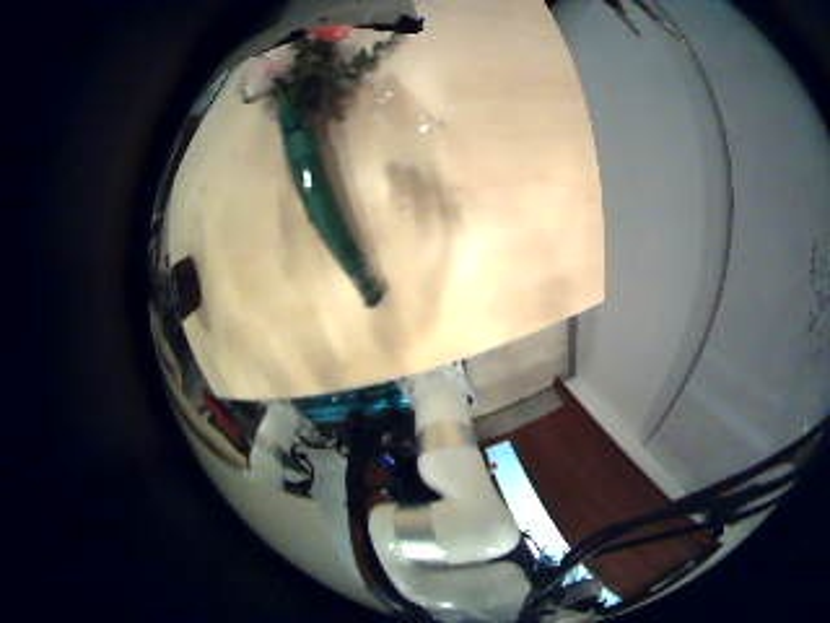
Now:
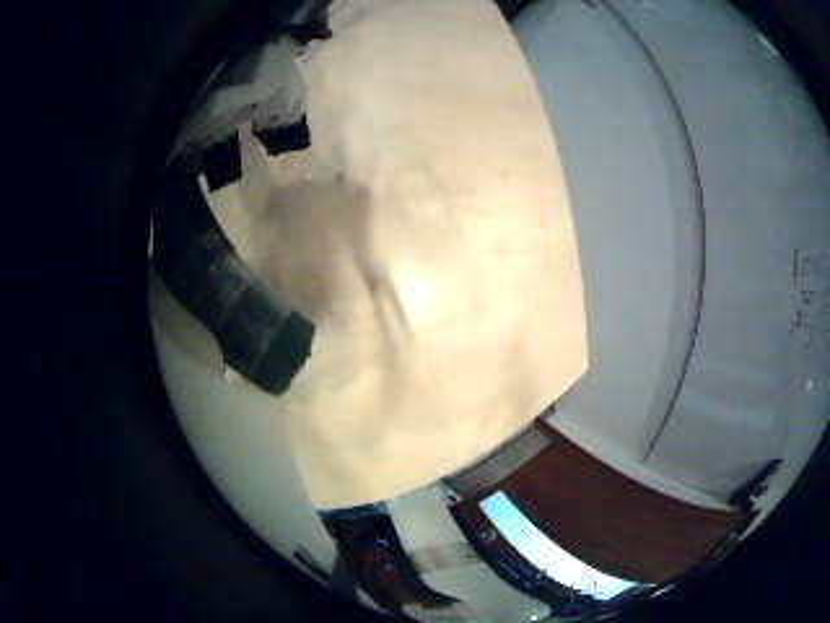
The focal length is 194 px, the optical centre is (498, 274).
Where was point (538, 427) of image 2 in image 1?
[556, 385]
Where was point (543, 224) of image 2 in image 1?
[574, 167]
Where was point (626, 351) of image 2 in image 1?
[649, 321]
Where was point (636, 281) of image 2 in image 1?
[667, 251]
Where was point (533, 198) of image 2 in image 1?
[567, 147]
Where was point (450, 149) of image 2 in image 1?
[512, 110]
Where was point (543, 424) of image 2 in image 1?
[561, 385]
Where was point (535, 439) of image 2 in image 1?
[549, 398]
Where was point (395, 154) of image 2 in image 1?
[478, 110]
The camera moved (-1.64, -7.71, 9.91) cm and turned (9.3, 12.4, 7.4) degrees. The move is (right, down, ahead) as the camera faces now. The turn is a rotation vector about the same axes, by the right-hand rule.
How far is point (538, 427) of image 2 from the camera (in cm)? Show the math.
Match in image 1: (556, 385)
Lens distortion: too large to triangulate
Depth by eye: about 127.2 cm
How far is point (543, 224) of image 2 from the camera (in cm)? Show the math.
Match in image 1: (574, 167)
Lens distortion: too large to triangulate
Depth by eye: about 22.9 cm
